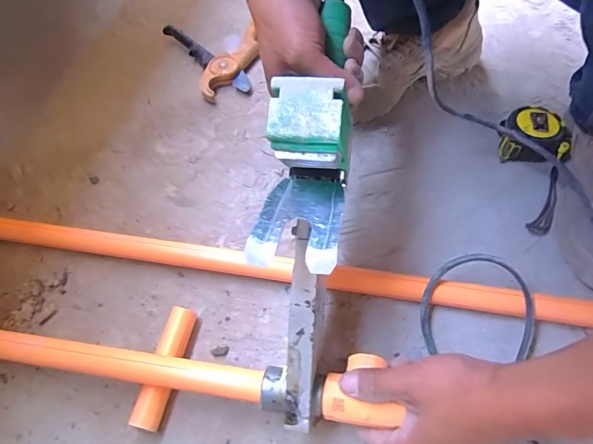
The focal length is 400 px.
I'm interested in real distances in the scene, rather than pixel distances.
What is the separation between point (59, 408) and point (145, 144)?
32.8cm

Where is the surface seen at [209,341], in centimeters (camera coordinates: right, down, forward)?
(-8.8, 12.0, 41.9)

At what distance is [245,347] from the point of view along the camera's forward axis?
0.412 metres

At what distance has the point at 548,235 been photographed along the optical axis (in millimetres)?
446

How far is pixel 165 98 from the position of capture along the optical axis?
1.977 feet

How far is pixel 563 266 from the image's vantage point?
0.430m

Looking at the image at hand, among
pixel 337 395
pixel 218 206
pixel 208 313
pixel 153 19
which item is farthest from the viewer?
pixel 153 19

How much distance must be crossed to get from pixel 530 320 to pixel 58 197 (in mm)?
559

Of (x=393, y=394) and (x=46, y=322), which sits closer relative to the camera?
(x=393, y=394)

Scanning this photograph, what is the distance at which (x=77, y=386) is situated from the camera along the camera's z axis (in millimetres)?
407

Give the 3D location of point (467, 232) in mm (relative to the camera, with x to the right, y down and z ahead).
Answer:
(196, 11, 455)

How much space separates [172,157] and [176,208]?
0.087 metres

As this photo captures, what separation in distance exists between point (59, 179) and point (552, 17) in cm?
80.0

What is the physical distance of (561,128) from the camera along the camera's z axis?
468 millimetres

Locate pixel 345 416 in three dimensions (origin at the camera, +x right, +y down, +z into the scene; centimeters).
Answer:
(3.9, 15.2, 32.6)

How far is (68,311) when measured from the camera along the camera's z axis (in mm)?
448

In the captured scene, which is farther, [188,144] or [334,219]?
[188,144]

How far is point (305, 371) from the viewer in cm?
31.7

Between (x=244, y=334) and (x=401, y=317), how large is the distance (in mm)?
161

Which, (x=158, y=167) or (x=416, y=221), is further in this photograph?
(x=158, y=167)

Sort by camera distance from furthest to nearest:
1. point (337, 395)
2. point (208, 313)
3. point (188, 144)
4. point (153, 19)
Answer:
point (153, 19) > point (188, 144) > point (208, 313) > point (337, 395)

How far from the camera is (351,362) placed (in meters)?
0.351

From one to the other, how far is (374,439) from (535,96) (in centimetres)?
50.7
